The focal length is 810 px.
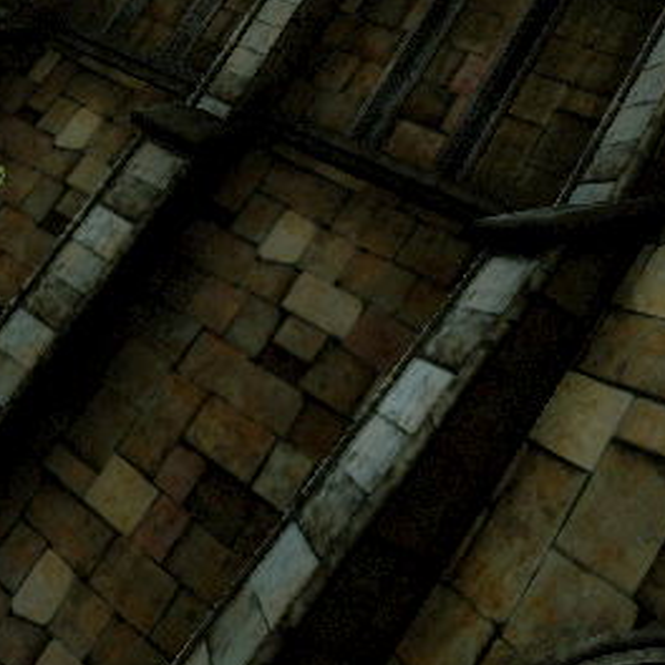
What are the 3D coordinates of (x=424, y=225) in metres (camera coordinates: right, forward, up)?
(0.83, 6.95, 0.97)

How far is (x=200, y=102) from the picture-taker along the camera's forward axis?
7843mm

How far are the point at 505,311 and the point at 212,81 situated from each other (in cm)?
480

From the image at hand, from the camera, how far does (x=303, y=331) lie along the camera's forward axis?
23.0 ft

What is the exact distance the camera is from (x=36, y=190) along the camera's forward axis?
343 inches

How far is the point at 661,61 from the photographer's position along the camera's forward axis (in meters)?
4.81

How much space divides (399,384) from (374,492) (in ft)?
2.85

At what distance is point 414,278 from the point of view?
22.3 ft

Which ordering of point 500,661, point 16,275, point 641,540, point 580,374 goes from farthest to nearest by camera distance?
point 16,275 > point 580,374 > point 500,661 > point 641,540

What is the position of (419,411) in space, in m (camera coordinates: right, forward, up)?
(0.49, 4.42, -0.40)

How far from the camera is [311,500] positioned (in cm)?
485

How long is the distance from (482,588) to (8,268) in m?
6.18

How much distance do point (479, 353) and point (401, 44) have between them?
14.7 feet

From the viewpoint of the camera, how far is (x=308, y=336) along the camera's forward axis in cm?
697

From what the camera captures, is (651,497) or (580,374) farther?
(580,374)

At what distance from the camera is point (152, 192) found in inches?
291

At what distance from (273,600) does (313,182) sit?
4166mm

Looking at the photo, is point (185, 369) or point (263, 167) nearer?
point (185, 369)

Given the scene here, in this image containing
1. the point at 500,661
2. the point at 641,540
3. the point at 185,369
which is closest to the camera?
the point at 641,540

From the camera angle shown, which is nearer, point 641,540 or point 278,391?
point 641,540

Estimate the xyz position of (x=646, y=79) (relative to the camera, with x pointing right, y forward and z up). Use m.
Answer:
(2.02, 4.87, 1.63)

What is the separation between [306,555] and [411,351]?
1327 millimetres

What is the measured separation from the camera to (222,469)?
6824mm
